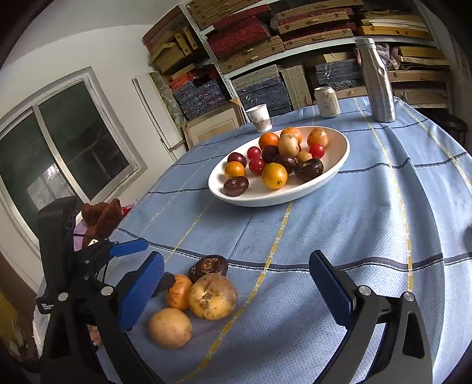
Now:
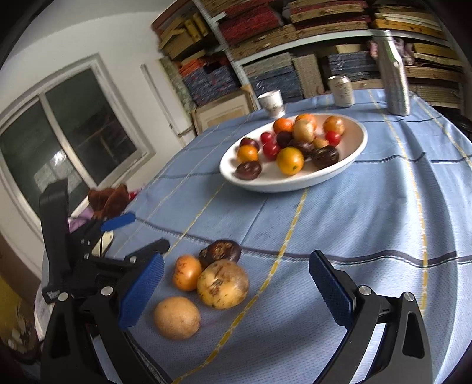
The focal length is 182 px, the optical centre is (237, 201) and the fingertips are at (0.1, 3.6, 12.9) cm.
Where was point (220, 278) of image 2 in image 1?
[209, 292]
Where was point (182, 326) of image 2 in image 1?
[175, 335]
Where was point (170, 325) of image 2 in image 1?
[164, 335]
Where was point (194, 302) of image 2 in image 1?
[186, 313]
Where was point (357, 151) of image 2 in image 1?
[341, 162]
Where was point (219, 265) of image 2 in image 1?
[208, 279]
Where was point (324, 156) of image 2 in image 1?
[308, 169]
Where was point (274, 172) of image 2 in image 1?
[260, 187]
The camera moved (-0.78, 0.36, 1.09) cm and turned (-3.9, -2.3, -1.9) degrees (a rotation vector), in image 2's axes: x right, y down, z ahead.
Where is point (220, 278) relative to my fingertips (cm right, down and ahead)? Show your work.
Match in image 1: (209, 292)
Lens distortion: too large to triangulate
Depth: about 13.8 cm
Right of the camera: about -1.3 cm
Down from the camera: about 6.2 cm
Offset = (right, down, depth) - fingertips = (-1.3, 6.2, 13.8) - (0.1, 3.6, 12.9) = (-1.4, 2.6, 0.9) cm
If I closed now, would that point be between the fingertips? no
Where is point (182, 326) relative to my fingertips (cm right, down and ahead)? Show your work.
Match in image 1: (175, 335)
Lens distortion: too large to triangulate
Depth: about 12.3 cm
Right of the camera: about -4.7 cm
Down from the camera: about 10.6 cm
Offset = (right, down, depth) - fingertips = (-4.7, 10.6, 12.3) - (0.1, 3.6, 12.9) = (-4.8, 7.0, -0.6) cm
If I closed now, would that point be between the fingertips? no
